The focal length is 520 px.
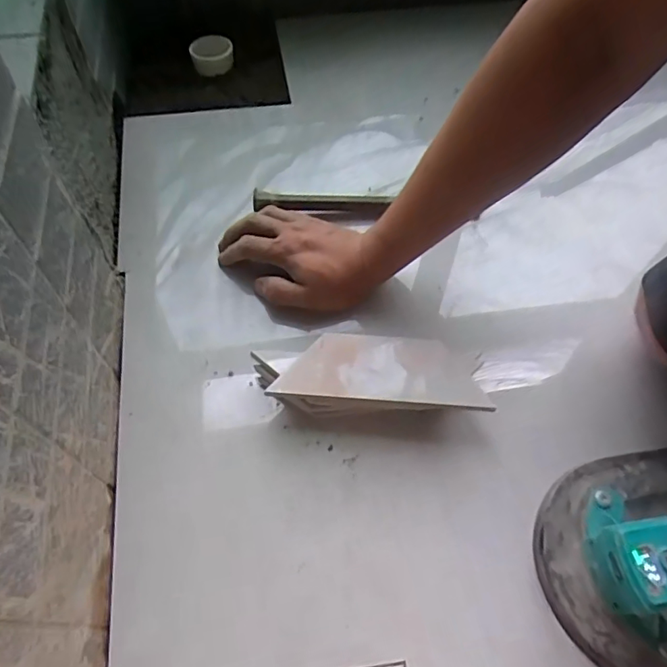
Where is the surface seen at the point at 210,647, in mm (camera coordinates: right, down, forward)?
(-87, 222, 361)

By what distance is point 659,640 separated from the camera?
363 millimetres

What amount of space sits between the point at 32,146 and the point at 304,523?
13.08 inches

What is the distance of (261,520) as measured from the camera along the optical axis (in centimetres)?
41.0

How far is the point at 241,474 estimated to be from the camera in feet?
1.385

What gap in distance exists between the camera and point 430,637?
14.73 inches

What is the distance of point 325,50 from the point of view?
2.405 ft

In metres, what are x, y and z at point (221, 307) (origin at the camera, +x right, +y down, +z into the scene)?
(-0.226, -0.052, 1.043)

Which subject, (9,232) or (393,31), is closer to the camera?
(9,232)

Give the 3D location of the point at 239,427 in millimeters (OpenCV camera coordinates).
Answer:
(-80, 80, 439)

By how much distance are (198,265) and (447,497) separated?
0.680 meters

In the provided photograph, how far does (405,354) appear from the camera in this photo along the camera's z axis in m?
0.441

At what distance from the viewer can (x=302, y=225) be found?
0.503 m

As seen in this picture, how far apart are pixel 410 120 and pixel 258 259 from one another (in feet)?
2.114

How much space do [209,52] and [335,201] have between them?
0.991 ft

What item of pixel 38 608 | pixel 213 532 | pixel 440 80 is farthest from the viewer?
pixel 440 80

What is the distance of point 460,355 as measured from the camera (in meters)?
0.465

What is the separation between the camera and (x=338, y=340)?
17.27 inches

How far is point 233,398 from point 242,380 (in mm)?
19

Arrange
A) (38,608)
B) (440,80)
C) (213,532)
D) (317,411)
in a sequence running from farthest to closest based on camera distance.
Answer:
(440,80) > (317,411) > (213,532) > (38,608)

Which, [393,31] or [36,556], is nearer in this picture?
[36,556]

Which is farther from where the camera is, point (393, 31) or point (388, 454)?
point (393, 31)

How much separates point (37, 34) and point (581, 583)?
580 millimetres
